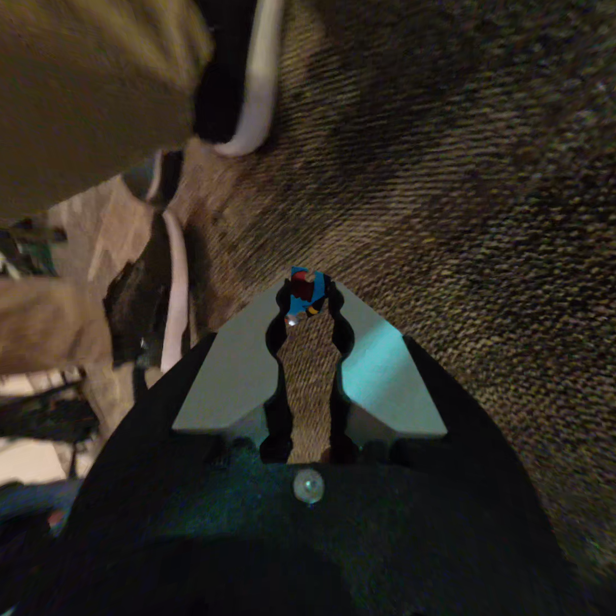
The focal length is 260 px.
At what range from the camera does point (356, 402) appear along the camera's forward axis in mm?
70

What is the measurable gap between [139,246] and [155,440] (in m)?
0.713

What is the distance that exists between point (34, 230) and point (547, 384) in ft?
5.565

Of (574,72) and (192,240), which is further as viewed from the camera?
(192,240)

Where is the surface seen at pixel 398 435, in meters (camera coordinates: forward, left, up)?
(0.063, -0.022, -0.031)

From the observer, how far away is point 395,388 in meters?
0.074

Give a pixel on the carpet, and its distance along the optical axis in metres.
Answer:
(450, 200), 0.239 metres

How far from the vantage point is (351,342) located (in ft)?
0.301

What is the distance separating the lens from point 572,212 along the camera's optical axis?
0.640 feet

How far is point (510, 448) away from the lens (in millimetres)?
60

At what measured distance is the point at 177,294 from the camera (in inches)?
18.46

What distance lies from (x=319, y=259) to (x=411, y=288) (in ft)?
0.398

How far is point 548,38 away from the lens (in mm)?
182

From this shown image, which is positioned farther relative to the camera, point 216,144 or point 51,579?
point 216,144

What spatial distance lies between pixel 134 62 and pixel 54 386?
6.670ft

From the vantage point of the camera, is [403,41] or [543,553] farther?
[403,41]

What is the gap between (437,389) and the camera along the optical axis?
2.91 inches

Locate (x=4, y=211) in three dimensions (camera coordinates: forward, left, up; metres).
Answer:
(0.210, 0.247, 0.078)
